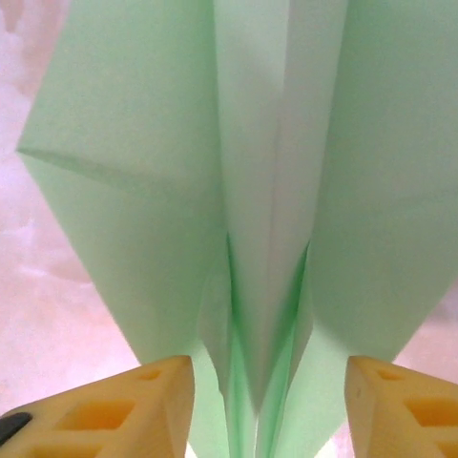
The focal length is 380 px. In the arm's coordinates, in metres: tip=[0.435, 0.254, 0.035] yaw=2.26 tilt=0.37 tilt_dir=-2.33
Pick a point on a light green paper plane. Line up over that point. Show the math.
Light green paper plane: at (268, 191)
Going straight down, the gripper lands at: (272, 355)
Offset right in the picture ≈ -0.001 m
Offset up in the picture ≈ 0.046 m
Picture right, in the arm's axes = (cos(yaw), sin(yaw)) = (cos(2.26), sin(2.26)) = (-0.636, 0.772)
Picture up, in the arm's axes = (-sin(yaw), cos(yaw)) = (-0.772, -0.636)
Move = offset right × picture right + offset up × picture up = -0.001 × (-0.636, 0.772) + 0.046 × (-0.772, -0.636) = (-0.035, -0.030) m
New position = tip + move = (0.435, 0.254) + (-0.035, -0.030) = (0.400, 0.224) m
Distance to move = √((-0.035)² + (-0.030)²) = 0.046 m
Lined up to begin with (within 0.02 m)? 0.046 ≥ 0.02, so no
